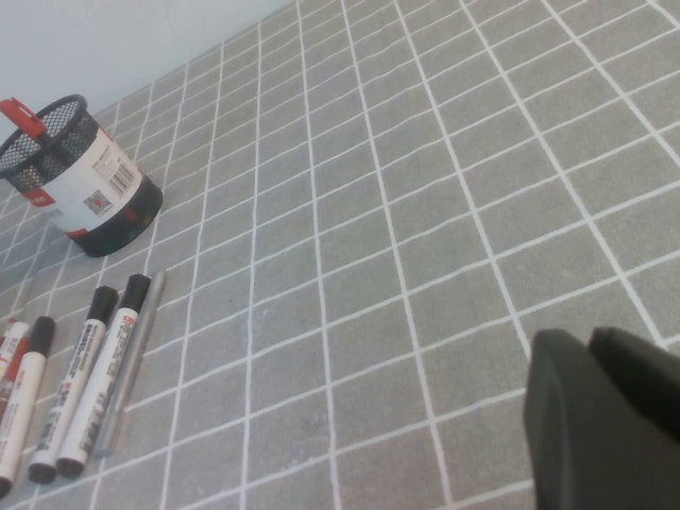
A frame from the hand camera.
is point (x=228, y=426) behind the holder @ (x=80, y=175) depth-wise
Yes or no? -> no
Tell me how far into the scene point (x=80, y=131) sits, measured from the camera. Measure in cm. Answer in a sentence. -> I'd estimate 48 centimeters.
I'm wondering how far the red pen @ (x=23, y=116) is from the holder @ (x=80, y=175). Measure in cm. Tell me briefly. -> About 6 centimeters.
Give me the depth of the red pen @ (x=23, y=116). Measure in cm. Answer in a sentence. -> It's 48 centimeters away.
